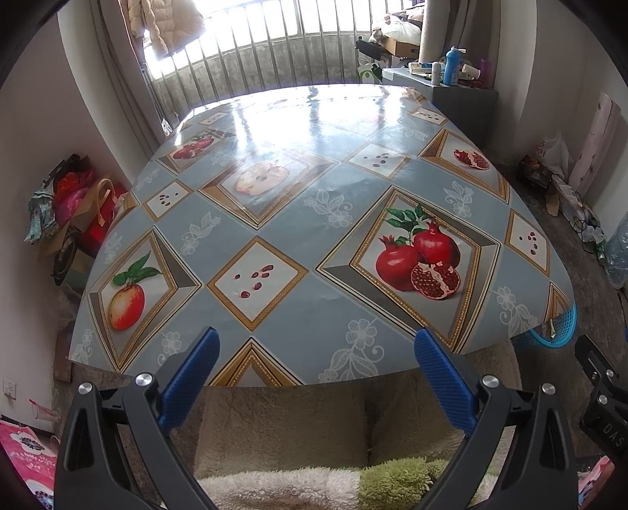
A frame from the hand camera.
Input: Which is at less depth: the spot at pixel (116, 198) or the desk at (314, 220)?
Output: The desk at (314, 220), it seems.
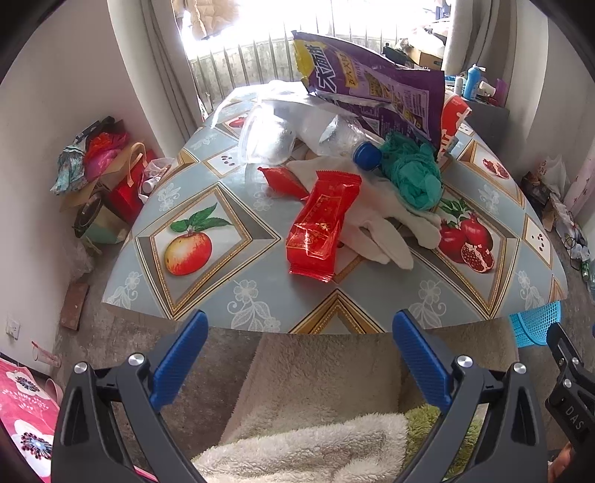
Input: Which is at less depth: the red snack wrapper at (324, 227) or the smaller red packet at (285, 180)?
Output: The red snack wrapper, it seems.
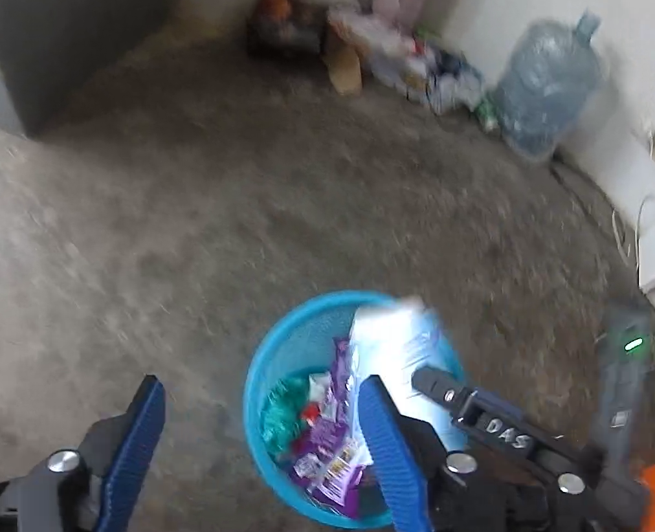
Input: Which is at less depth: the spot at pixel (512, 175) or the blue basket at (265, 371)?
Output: The blue basket at (265, 371), it seems.
